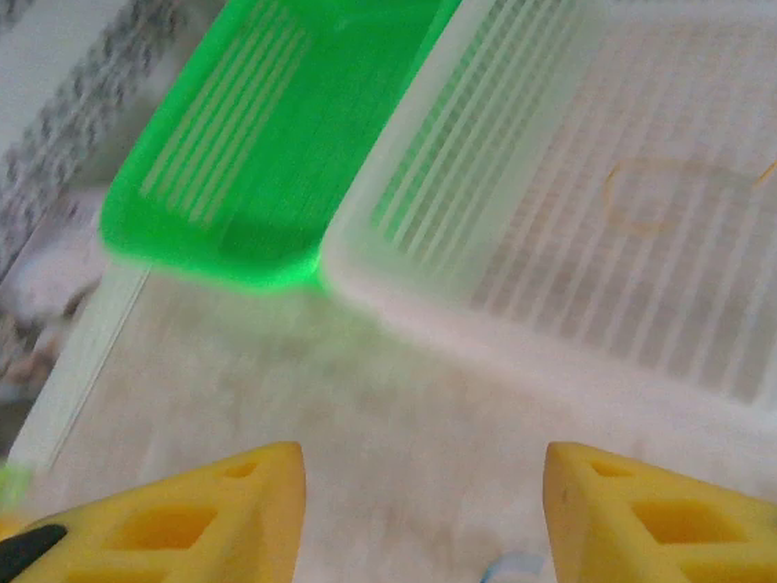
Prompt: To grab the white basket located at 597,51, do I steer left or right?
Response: right

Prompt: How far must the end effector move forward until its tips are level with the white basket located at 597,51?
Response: 37.6 centimetres

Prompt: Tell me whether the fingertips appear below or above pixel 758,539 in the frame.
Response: above

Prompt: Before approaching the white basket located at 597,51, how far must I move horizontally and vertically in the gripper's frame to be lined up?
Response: right 13.6 centimetres, up 4.0 centimetres

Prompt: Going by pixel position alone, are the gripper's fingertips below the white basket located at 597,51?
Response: yes

